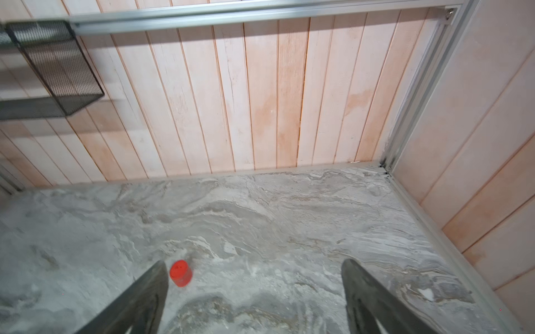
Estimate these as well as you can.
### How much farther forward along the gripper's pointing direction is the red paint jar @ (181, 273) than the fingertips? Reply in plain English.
Estimated 16.1 cm.

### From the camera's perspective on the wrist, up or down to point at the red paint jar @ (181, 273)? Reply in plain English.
In the picture, down.

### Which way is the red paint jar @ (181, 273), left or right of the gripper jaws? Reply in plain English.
Left for the red paint jar @ (181, 273).

